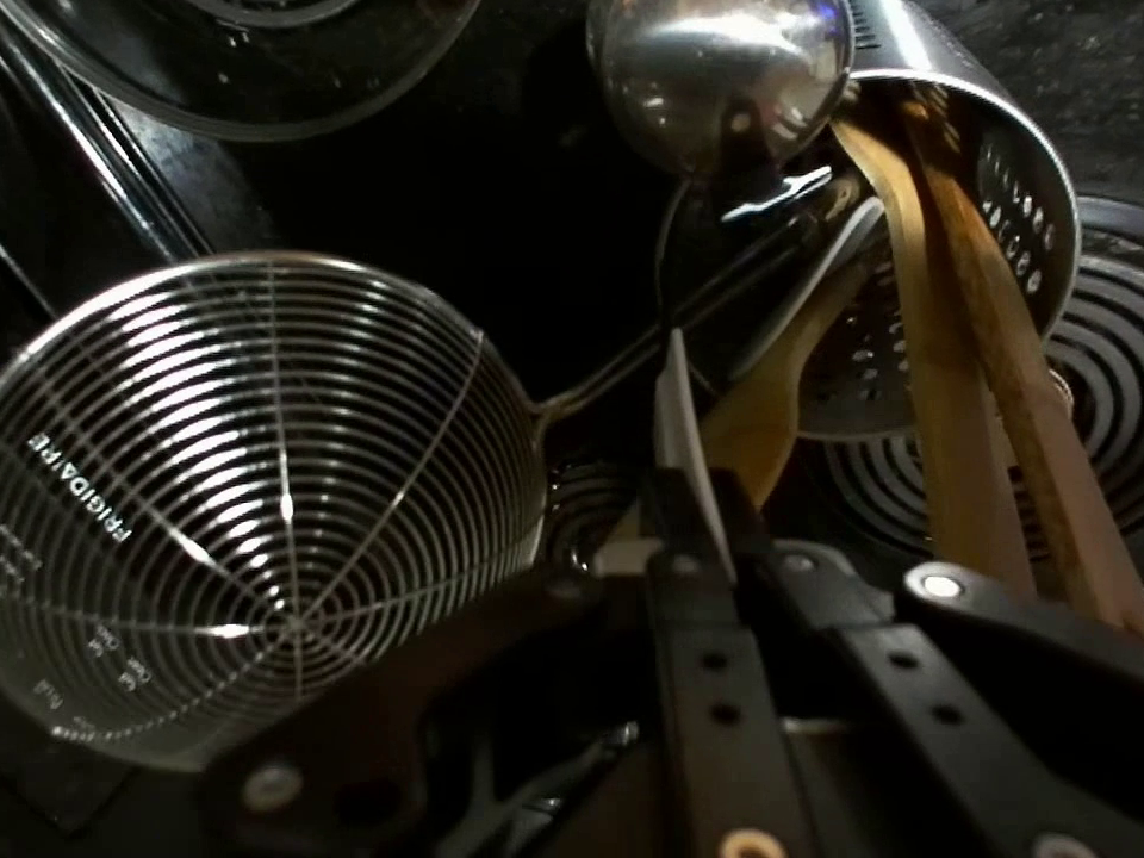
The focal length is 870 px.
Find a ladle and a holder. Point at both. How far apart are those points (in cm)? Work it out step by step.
Ladle: pixel (720, 84), depth: about 19.7 cm
Holder: pixel (1052, 225), depth: about 24.7 cm
Difference in the image plane: about 10.7 cm
Depth difference = 24.7 - 19.7 = 5.0 cm
Straight-line distance = sqrt(difference in the image plane^2 + depth difference^2) = sqrt(10.7^2 + 5.0^2) = 11.8 cm
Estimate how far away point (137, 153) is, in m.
0.486
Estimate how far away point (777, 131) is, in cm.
20.0
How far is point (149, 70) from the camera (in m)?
0.457
